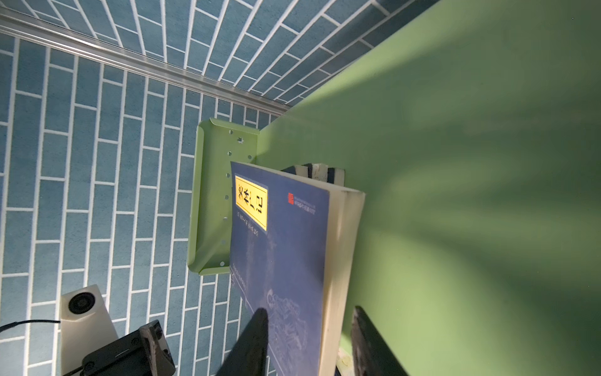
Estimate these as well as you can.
After a 3 inches push forward along its pointing axis, is the end effector still shy of the book at (295, 216)? Reply YES or NO. NO
Gripper-to-book at (295, 216) alignment offset, please. left 0.2 inches and up 1.0 inches
